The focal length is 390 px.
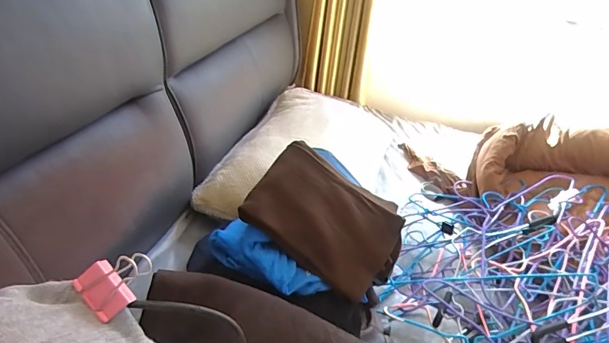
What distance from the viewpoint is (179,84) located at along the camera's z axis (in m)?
0.880

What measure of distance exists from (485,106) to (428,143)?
762 mm

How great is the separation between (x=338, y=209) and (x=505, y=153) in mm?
568

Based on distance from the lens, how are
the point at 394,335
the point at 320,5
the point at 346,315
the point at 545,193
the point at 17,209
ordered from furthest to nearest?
the point at 320,5 > the point at 545,193 > the point at 394,335 > the point at 346,315 > the point at 17,209

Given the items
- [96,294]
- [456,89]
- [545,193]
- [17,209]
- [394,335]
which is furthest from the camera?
[456,89]

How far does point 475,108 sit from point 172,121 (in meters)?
1.756

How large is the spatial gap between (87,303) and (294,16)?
1.396m

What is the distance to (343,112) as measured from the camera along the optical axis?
1342mm

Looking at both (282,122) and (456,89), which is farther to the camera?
(456,89)

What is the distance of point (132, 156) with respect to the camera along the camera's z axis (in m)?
0.707

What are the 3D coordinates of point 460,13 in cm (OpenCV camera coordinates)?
(72.3, -73.1, 180.4)

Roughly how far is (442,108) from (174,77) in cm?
172.2

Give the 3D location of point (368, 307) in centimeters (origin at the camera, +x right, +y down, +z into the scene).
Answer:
(12.0, 25.5, 73.3)

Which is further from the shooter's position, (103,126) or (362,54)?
(362,54)

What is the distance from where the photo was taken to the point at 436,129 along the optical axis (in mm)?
1554

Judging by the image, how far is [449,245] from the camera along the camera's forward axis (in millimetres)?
913

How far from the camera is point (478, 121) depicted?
2132 mm

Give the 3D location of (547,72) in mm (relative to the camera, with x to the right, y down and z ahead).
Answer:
(1109, -450, 1772)

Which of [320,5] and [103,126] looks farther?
[320,5]

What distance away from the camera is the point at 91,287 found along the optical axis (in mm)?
236

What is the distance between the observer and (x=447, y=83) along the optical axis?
208.6 centimetres

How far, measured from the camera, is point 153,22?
0.786 metres

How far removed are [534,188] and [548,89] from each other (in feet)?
3.681
